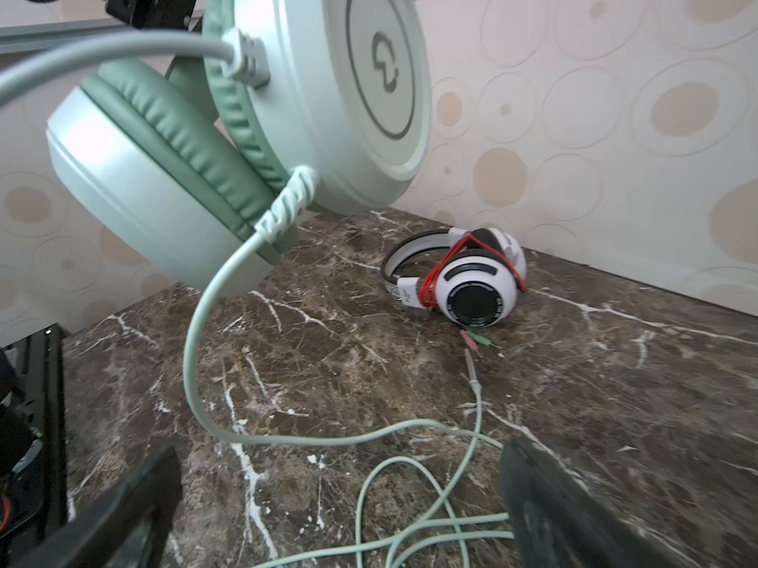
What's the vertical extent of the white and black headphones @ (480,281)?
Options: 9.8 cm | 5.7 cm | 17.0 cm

9.8 cm

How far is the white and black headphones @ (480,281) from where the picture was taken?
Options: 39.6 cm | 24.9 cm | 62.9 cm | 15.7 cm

39.6 cm

